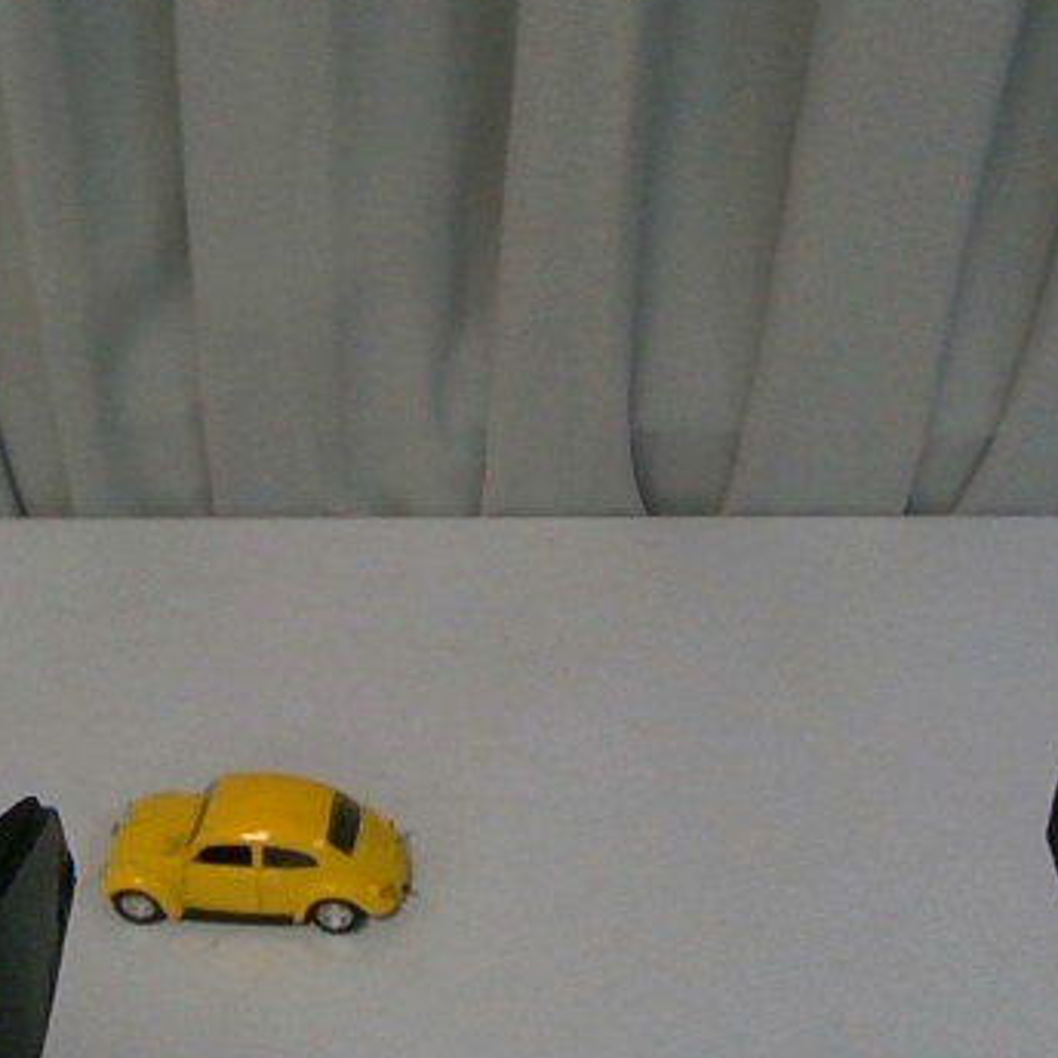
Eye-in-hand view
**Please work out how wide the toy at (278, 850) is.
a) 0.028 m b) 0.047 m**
b

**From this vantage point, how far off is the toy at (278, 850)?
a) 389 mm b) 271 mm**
a

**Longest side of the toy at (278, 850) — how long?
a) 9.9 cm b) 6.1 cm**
a

